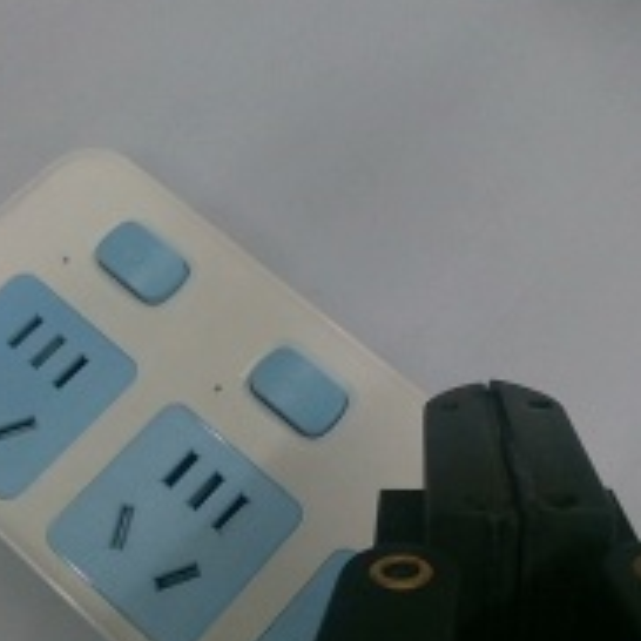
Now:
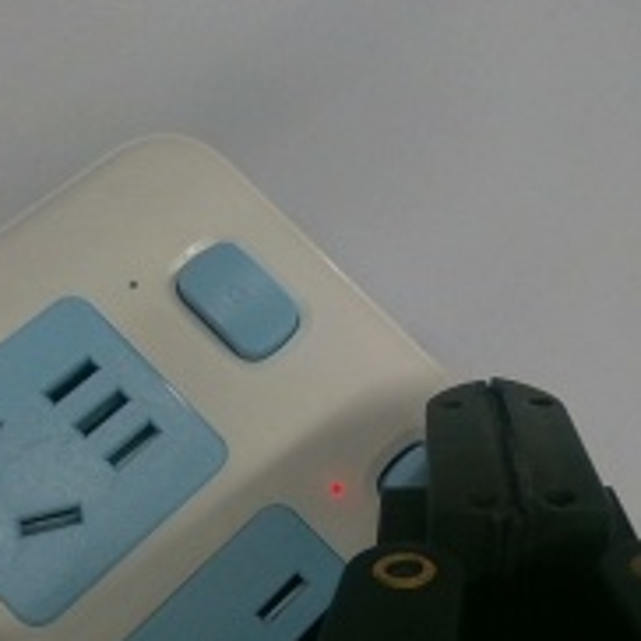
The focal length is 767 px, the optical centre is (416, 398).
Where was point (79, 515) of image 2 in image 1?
[34, 424]
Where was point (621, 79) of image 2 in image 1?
[481, 57]
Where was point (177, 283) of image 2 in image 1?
[97, 255]
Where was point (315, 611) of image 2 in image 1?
[205, 476]
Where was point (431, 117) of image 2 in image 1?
[319, 113]
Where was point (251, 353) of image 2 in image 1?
[153, 299]
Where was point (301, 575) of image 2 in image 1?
[195, 452]
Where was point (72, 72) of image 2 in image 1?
[36, 118]
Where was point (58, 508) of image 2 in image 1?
[20, 421]
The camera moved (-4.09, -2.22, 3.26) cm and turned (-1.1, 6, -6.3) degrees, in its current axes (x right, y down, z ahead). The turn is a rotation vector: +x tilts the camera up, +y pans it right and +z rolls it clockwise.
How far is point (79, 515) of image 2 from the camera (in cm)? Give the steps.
In image 1: (34, 424)
Lens distortion: small
With the camera's turn undone = (34, 424) rotated by (1.1, -6, 6.3) degrees = (-72, 361)
Parallax in y = 361 − 515 = -154 px
Pixels from centre = 361 − 398 = -37 px
Depth = (focal length × move down − pixels from centre × move ahead) ÷ parallax = (767 × (-2.22) − (-37) × 3.26) ÷ (-154) = (-1702.74 − (-120.62)) ÷ (-154) = -1582.12 ÷ (-154) = 10.3 cm
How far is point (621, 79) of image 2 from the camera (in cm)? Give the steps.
In image 1: (481, 57)
Lens distortion: small
With the camera's turn undone = (481, 57) rotated by (1.1, -6, 6.3) degrees = (439, 46)
Parallax in x = 439 − 621 = -182 px
Pixels from centre = 439 − 416 = 23 px
Depth = (focal length × move right − pixels from centre × move ahead) ÷ parallax = (767 × (-4.09) − 23 × 3.26) ÷ (-182) = (-3137.03 − 74.98) ÷ (-182) = -3212.01 ÷ (-182) = 17.6 cm
